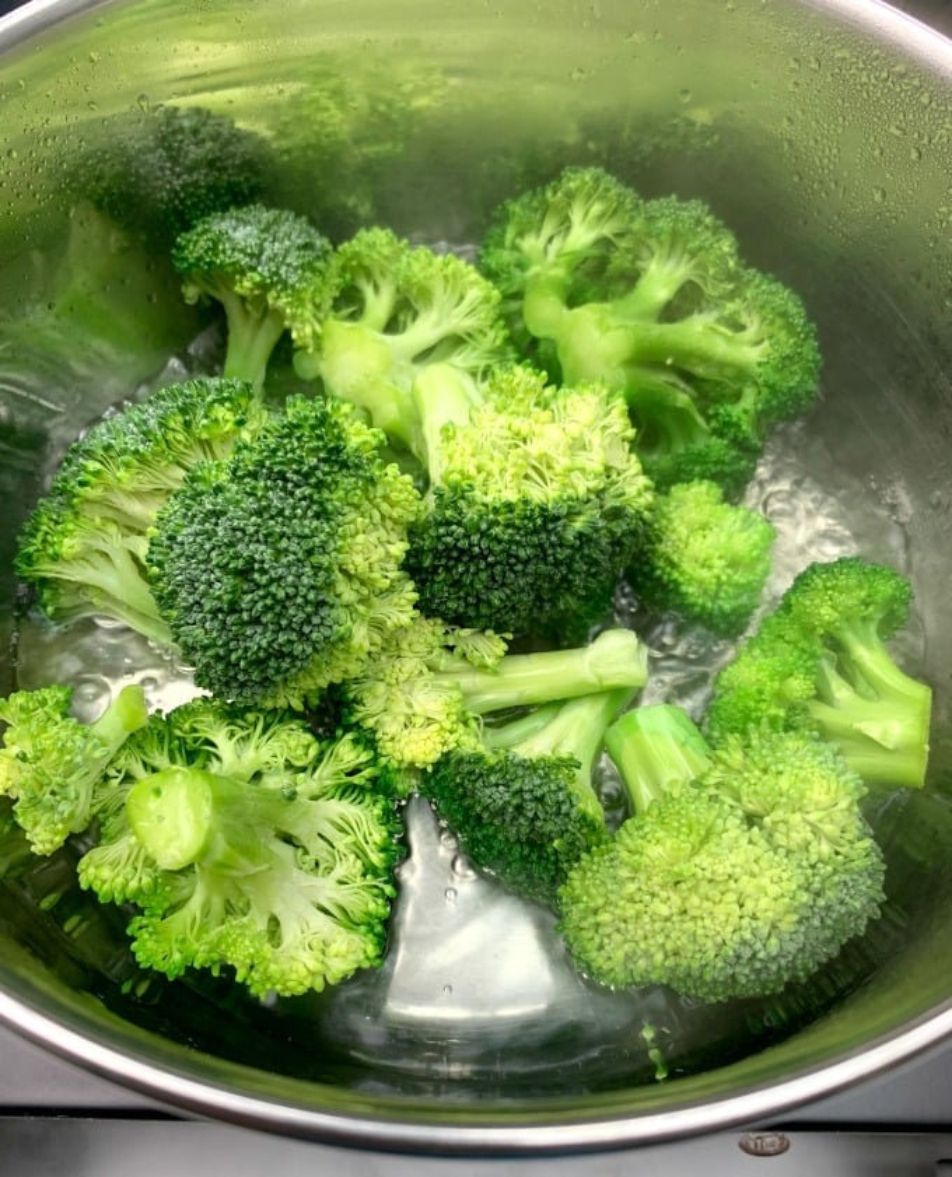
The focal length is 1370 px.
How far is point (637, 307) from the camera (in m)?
0.296
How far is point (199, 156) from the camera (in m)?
0.303
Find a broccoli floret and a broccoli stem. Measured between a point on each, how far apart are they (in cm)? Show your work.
Broccoli floret: at (657, 319), depth ≈ 29.9 cm
Broccoli stem: at (553, 673), depth ≈ 28.2 cm
Offset across the image ≈ 8.0 cm
Depth offset = 29.9 − 28.2 = 1.7 cm
Straight-line distance = √(offset across the image² + depth offset²) = √(8.0² + 1.7²) = 8.2 cm
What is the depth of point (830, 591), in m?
0.283
